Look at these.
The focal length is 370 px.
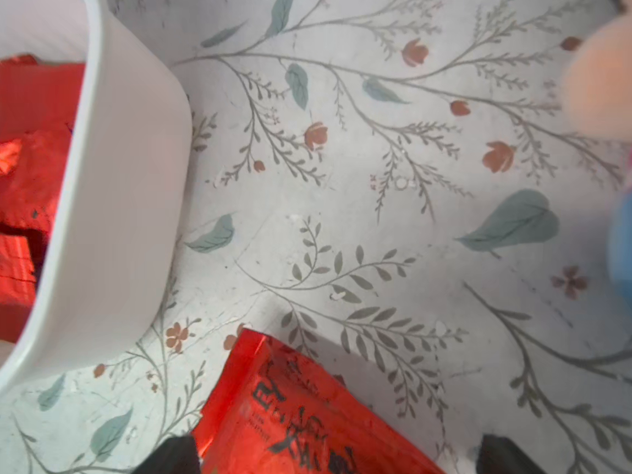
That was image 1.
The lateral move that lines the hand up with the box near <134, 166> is 82 mm to the left.
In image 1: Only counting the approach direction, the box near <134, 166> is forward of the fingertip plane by 82 mm.
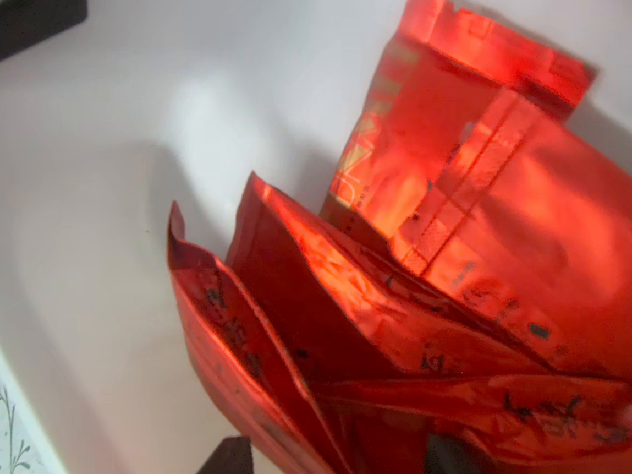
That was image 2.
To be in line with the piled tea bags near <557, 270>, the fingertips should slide 53 mm to the right.
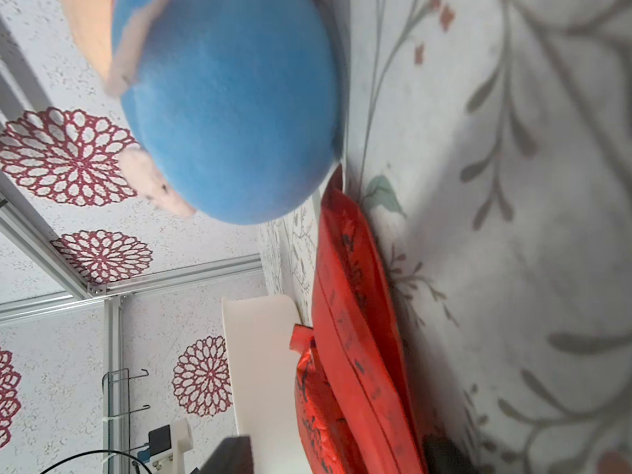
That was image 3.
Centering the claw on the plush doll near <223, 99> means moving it 31 mm to the left and 78 mm up.
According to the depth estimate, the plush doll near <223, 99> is 97 mm from the camera.
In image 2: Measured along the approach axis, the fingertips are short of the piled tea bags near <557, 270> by 17 mm.
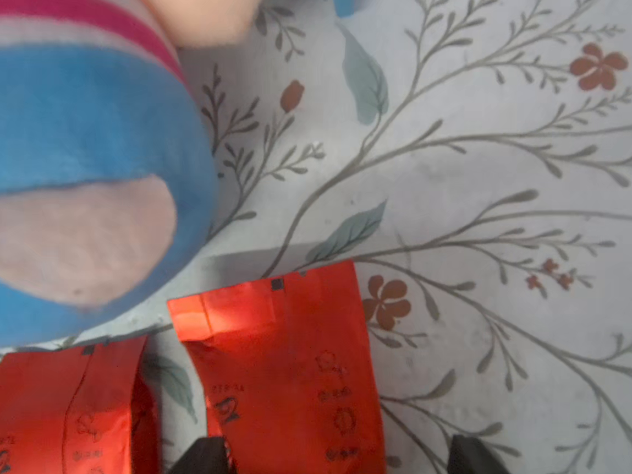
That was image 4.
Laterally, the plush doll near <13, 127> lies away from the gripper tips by 53 mm to the left.
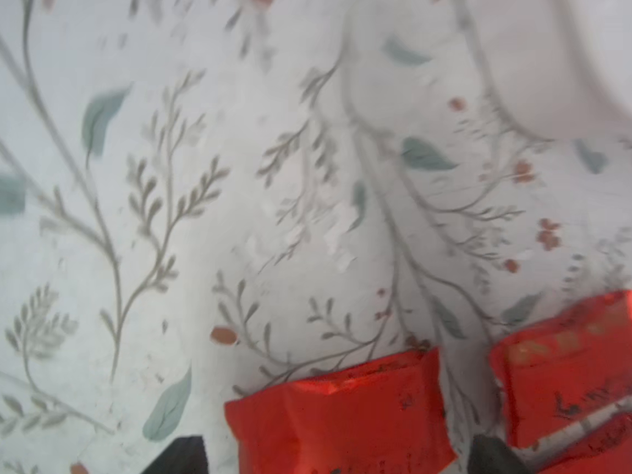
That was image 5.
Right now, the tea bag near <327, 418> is 62 mm from the gripper tips.
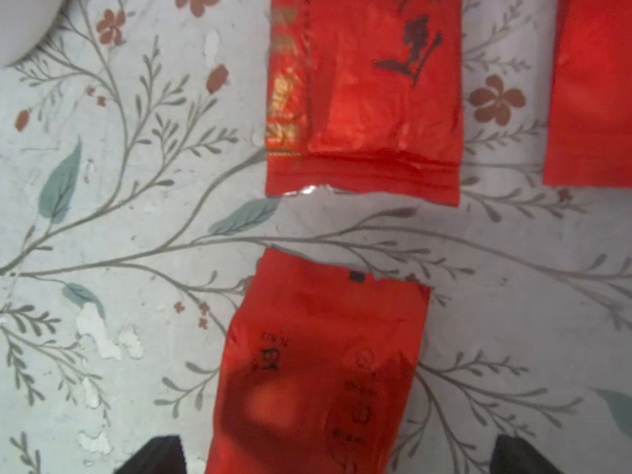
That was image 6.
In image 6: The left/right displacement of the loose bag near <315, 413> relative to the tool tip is 7 mm to the left.
